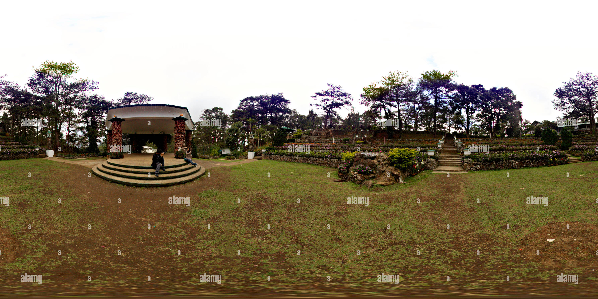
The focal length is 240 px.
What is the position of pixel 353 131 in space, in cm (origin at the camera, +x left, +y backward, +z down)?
(-1055, -4559, -350)

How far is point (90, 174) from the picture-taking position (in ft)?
35.9

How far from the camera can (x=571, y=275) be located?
412 cm

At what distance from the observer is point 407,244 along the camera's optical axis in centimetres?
586

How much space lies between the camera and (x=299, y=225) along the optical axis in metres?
6.98

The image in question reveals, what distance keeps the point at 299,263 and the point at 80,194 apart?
8253 mm

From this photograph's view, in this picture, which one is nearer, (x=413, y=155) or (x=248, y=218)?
(x=248, y=218)

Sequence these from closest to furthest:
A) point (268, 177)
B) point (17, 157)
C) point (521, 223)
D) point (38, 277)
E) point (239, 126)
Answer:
point (38, 277)
point (521, 223)
point (268, 177)
point (17, 157)
point (239, 126)

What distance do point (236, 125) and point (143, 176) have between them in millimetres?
21968

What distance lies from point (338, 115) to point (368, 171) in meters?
46.7

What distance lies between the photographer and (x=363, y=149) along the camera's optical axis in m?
24.3

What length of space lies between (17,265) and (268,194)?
6593mm

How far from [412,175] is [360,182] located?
11.1 feet

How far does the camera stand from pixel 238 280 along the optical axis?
412 cm

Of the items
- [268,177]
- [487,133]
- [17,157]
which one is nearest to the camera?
[268,177]

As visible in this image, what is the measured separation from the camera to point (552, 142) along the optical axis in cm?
2308

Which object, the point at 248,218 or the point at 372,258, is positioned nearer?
the point at 372,258

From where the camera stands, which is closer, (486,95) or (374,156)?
(374,156)

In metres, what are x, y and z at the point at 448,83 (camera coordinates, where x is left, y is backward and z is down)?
(-25.59, -40.50, -11.21)

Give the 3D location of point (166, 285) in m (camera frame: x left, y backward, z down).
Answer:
(2.16, -3.87, 2.22)

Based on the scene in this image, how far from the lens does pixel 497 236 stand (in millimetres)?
6039

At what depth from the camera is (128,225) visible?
6.38 meters

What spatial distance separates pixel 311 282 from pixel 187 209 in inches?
208
